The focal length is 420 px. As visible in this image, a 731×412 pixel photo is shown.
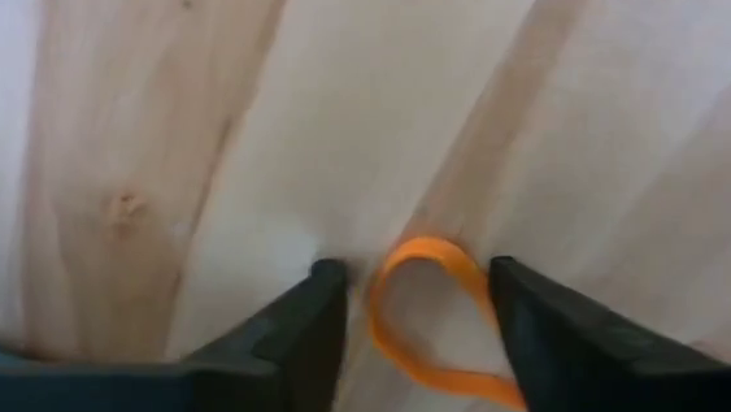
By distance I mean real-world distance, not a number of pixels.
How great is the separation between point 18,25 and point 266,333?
7.4 centimetres

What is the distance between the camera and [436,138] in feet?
0.280

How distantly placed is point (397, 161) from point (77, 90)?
0.215 feet

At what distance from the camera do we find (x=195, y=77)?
8.2 centimetres

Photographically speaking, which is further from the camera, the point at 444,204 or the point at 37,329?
the point at 37,329

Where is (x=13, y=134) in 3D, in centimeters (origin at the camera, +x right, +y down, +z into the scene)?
(-7.3, -1.5, 9.0)

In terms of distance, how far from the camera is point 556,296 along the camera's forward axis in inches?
3.12

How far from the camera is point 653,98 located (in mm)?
79

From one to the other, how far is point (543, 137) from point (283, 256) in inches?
2.50

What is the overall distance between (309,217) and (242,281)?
25 millimetres

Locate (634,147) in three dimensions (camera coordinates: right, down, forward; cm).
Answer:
(5.5, -1.2, 8.4)

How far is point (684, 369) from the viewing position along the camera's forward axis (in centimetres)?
4.8

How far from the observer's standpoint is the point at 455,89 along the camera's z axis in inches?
3.17

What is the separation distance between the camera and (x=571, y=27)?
7.4 cm

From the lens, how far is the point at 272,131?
8.7cm

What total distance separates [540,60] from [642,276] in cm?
5.9

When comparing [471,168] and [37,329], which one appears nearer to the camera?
[471,168]

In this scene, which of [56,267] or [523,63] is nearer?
[523,63]

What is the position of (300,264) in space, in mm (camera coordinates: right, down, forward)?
(-15, 14, 101)

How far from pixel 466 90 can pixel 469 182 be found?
20 mm

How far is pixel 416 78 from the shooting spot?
0.080 m
